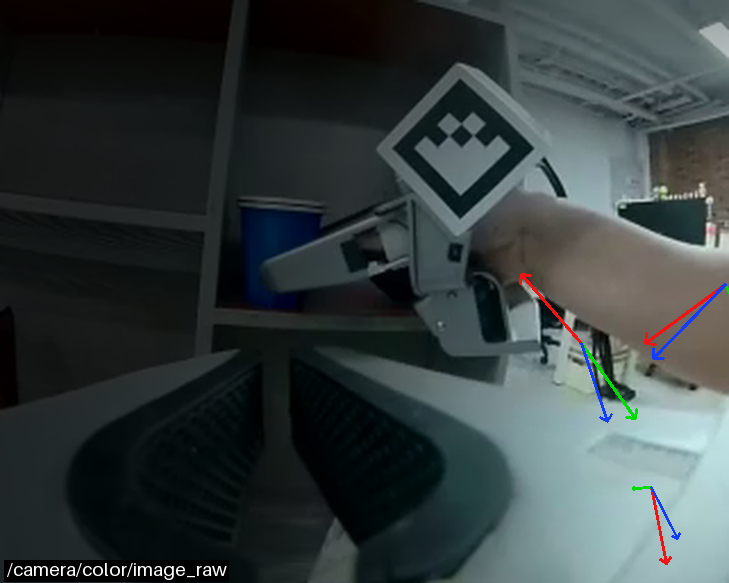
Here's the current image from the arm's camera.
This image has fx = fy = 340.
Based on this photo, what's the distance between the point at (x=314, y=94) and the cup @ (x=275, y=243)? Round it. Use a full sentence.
The straight-line distance between the point at (x=314, y=94) and the cup @ (x=275, y=243) is 21cm.

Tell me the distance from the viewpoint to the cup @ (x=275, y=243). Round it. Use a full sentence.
The camera is separated from the cup @ (x=275, y=243) by 24cm.

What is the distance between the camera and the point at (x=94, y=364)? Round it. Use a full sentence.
The camera depth at the point at (x=94, y=364) is 31cm.

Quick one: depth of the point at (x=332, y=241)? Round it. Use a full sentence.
Seen from the camera, the point at (x=332, y=241) lies at a depth of 21cm.

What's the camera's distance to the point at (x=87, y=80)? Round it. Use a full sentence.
From where the picture was taken, the point at (x=87, y=80) is about 24cm away.

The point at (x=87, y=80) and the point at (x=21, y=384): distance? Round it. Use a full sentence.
Going straight from the point at (x=87, y=80) to the point at (x=21, y=384) covers 37cm.

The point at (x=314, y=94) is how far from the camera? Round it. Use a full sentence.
The camera sees the point at (x=314, y=94) at a depth of 34cm.

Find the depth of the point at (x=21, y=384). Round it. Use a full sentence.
The photo places the point at (x=21, y=384) at a depth of 29cm.

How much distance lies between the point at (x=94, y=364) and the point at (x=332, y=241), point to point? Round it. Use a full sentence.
Taking depth into account, the point at (x=94, y=364) and the point at (x=332, y=241) are 31cm apart.

